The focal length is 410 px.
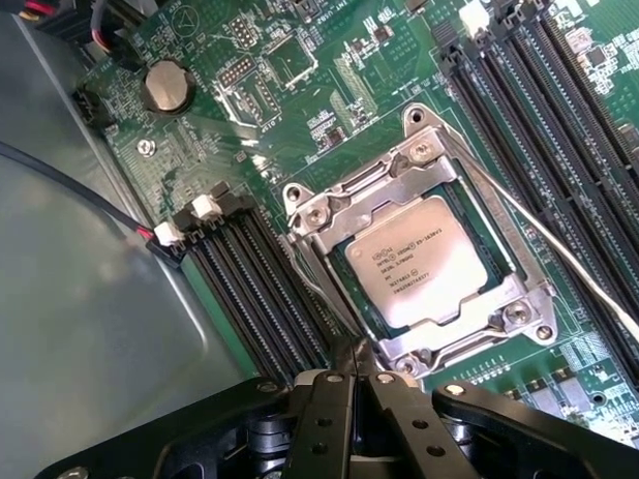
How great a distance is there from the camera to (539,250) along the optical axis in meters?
0.148

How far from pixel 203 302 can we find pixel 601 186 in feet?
0.527

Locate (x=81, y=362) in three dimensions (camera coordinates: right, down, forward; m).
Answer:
(-0.071, 0.037, 0.120)

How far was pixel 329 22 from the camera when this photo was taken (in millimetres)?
155

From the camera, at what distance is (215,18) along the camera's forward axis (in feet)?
0.540

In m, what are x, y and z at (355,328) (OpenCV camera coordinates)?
(0.015, 0.036, 0.166)

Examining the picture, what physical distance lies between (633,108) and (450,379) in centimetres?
11.7

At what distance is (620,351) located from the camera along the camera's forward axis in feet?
0.476

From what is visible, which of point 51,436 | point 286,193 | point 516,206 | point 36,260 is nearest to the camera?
point 51,436

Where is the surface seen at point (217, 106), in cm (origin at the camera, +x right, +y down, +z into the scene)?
(-4.2, -5.6, 16.9)

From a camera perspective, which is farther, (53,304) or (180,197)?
(180,197)

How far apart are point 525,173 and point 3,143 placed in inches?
6.97

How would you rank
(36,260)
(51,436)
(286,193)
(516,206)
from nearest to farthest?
(51,436) < (36,260) < (516,206) < (286,193)

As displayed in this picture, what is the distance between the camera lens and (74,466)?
2.85 inches

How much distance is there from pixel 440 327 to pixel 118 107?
0.543 ft

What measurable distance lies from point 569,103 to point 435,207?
5.7cm

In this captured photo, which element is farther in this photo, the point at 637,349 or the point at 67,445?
the point at 637,349

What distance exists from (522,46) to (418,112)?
4.0cm

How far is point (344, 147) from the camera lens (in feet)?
0.525

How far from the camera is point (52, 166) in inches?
5.73

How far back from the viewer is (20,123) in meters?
0.147

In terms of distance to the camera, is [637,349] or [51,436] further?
[637,349]

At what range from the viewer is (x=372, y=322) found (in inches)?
6.39
